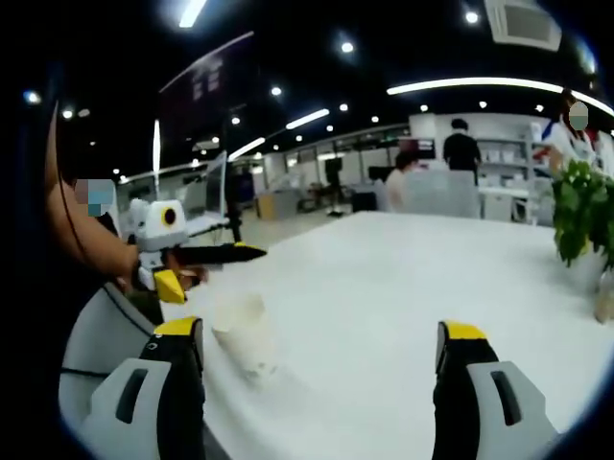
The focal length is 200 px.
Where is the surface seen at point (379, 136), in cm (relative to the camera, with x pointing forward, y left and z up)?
(522.5, -179.7, 279.3)

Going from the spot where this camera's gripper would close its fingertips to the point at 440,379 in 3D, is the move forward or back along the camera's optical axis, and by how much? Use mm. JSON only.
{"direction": "back", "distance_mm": 68}

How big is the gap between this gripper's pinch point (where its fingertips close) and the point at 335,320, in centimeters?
23.9

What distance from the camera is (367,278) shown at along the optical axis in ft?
1.567

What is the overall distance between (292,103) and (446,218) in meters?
4.190

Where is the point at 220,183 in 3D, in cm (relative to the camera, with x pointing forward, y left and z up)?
(65.7, 34.7, 17.8)

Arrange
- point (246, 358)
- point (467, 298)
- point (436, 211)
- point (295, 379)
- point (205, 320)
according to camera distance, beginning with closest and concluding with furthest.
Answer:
point (246, 358) → point (295, 379) → point (467, 298) → point (205, 320) → point (436, 211)

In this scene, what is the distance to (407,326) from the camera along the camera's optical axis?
0.294 meters

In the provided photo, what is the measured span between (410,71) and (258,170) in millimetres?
4924

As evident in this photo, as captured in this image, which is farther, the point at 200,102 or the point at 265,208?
the point at 265,208

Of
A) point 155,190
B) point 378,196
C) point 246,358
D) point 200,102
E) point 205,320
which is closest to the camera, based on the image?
point 246,358

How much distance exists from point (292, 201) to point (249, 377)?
5.703 metres

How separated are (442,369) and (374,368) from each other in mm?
202

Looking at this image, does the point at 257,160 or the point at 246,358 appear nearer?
the point at 246,358

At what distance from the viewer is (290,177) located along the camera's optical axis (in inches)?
226.46

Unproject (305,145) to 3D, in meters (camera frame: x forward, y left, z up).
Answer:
(5.729, 0.348, 2.650)

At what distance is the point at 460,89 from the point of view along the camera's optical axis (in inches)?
111.86

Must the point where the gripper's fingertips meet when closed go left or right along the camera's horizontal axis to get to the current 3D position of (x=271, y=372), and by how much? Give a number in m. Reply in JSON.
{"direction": "left", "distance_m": 0.075}

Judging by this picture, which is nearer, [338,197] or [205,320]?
[205,320]

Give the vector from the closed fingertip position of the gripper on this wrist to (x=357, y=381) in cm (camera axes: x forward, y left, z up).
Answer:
(8.0, -4.1, -13.7)

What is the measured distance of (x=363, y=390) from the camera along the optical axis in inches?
7.59

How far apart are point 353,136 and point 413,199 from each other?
5.081 meters

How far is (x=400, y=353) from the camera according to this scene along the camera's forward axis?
0.241 metres

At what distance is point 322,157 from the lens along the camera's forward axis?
5.757m

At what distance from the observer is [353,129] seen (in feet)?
17.552

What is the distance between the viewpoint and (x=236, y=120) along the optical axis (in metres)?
3.928

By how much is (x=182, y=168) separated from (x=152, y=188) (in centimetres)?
121.6
